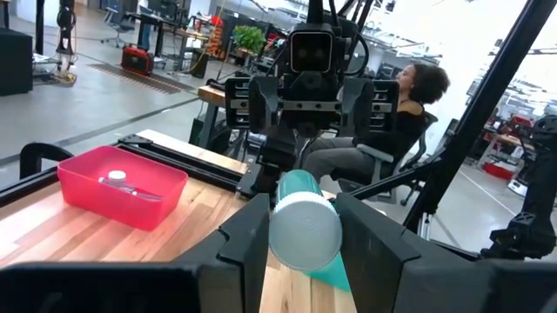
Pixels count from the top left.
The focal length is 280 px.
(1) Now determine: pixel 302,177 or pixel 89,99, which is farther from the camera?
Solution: pixel 89,99
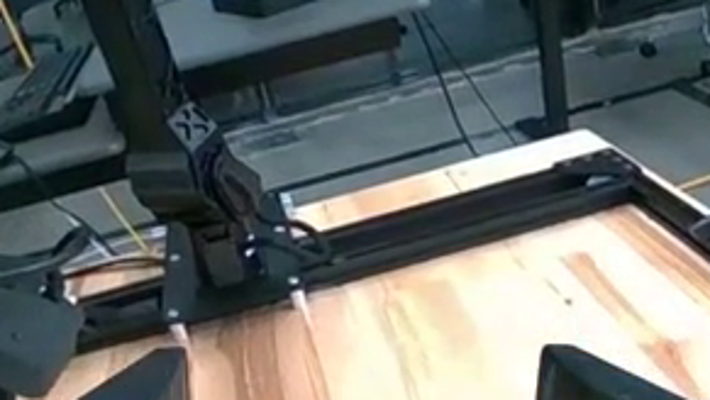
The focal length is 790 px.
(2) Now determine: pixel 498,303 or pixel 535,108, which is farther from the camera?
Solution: pixel 535,108
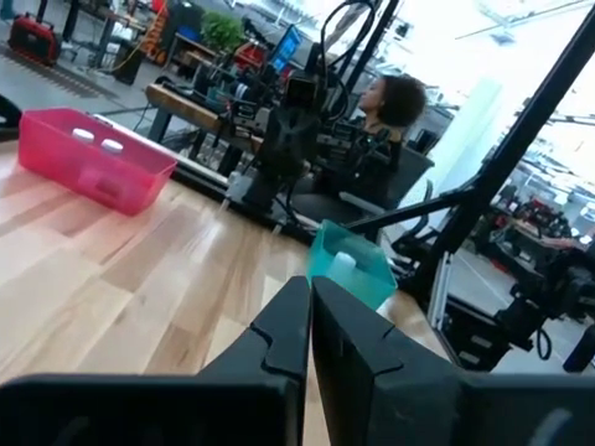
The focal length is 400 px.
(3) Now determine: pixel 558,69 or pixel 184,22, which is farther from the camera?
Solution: pixel 184,22
